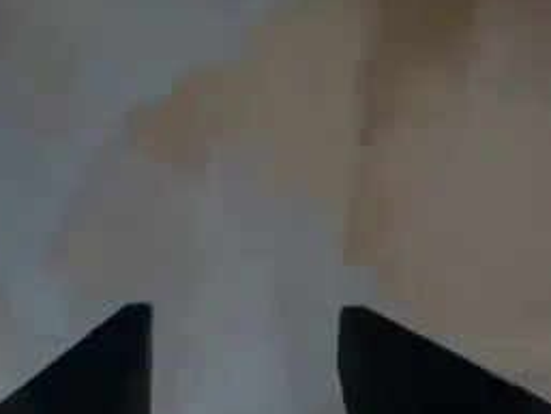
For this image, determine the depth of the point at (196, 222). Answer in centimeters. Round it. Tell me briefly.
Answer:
From the viewpoint of this photo, the point at (196, 222) is 30 cm away.
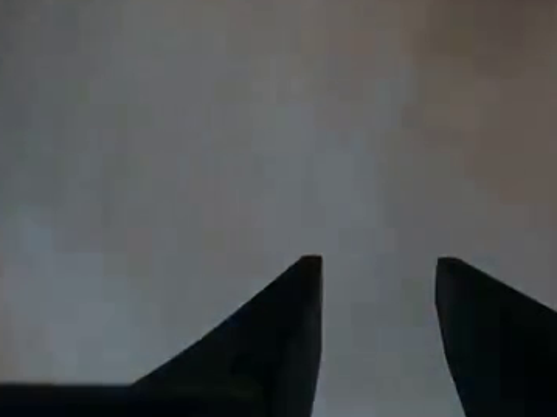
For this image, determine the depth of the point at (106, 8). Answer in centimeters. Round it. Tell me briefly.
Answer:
From the viewpoint of this photo, the point at (106, 8) is 22 cm away.
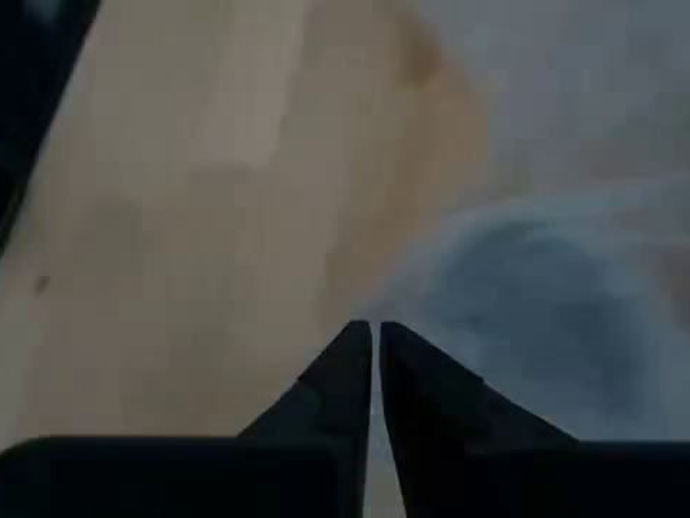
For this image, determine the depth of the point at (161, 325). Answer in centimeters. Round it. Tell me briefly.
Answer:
From the viewpoint of this photo, the point at (161, 325) is 23 cm away.
